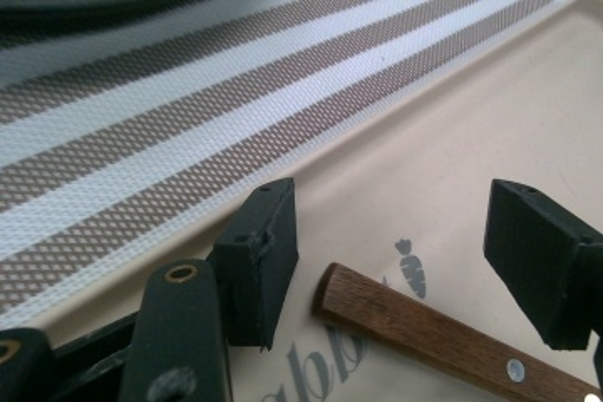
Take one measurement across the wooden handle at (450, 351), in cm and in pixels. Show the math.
Actual size ≈ 1.4 cm
Opposite edges: (442, 369), (463, 325)
Size in the image = sqrt((463 - 442)^2 + (369 - 325)^2) = 49 px
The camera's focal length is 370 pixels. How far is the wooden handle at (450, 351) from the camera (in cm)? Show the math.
Distance from the camera = focal length * actual size / size in the image = 370 * 1.4 / 49 = 10.6 cm
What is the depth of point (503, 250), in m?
0.09
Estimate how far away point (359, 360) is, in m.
0.10
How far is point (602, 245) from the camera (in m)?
0.06
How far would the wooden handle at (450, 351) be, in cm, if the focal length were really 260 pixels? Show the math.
Distance from the camera = focal length * actual size / size in the image = 260 * 1.4 / 49 = 7.4 cm
